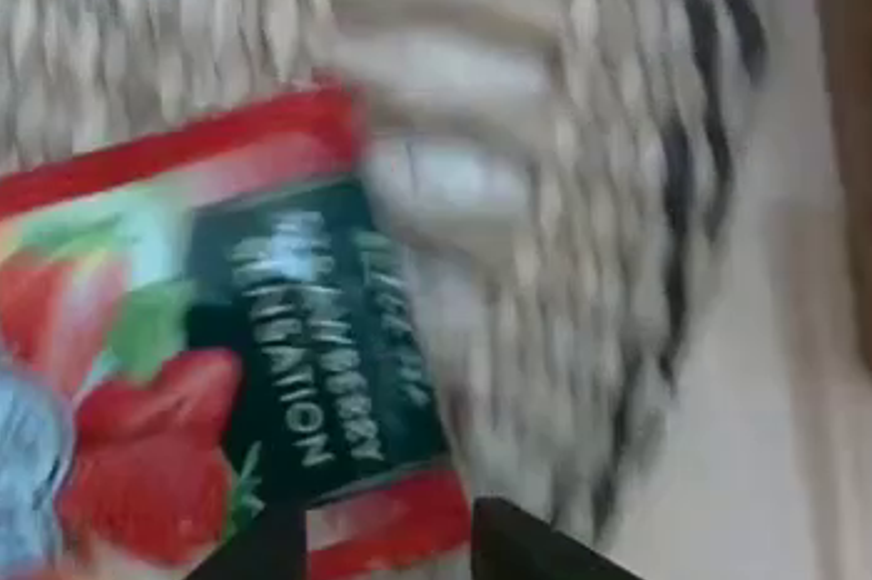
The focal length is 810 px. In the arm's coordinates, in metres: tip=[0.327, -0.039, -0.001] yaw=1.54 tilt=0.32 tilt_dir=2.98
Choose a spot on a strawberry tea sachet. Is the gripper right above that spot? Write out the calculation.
Strawberry tea sachet: pixel (120, 334)
Spot straight below the gripper: (389, 512)
Error right in the picture ≈ -0.038 m
Error up in the picture ≈ 0.025 m
Picture right, in the arm's axes = (cos(yaw), sin(yaw)) = (cos(1.54), sin(1.54)) = (0.031, 1.000)
Picture up, in the arm's axes = (-sin(yaw), cos(yaw)) = (-1.000, 0.031)
Move = error right * picture right + error up * picture up = -0.038 * (0.031, 1.000) + 0.025 * (-1.000, 0.031) = (-0.026, -0.037) m
Target = tip + move = (0.327, -0.039) + (-0.026, -0.037) = (0.301, -0.076) m
Distance to move = sqrt((-0.026)^2 + (-0.037)^2) = 0.045 m
Lined up (within 0.02 m)? 0.045 >= 0.02, so no
